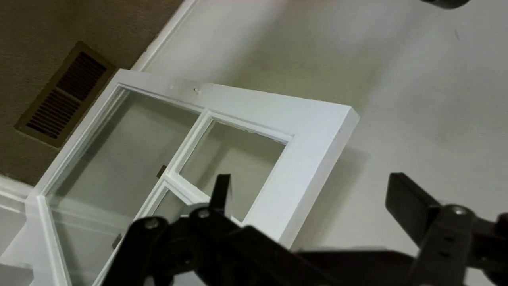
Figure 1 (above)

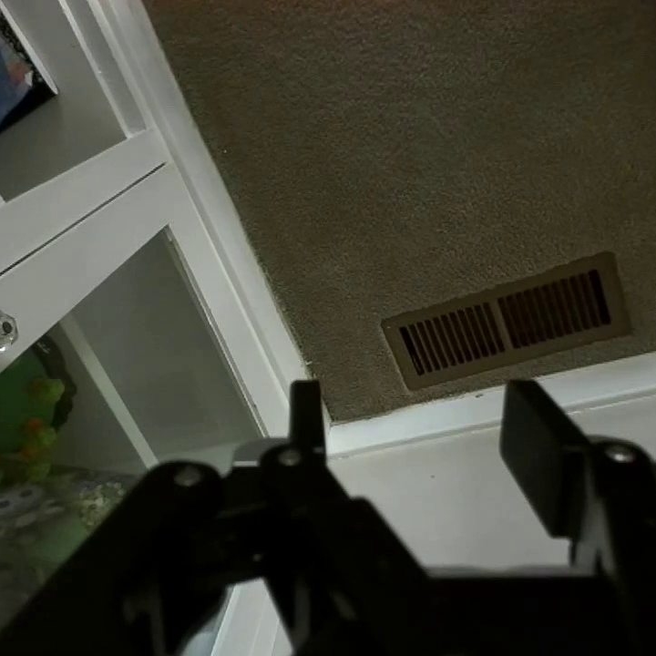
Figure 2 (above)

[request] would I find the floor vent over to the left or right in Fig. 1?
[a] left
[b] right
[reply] [a] left
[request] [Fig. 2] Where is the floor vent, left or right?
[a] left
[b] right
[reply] [b] right
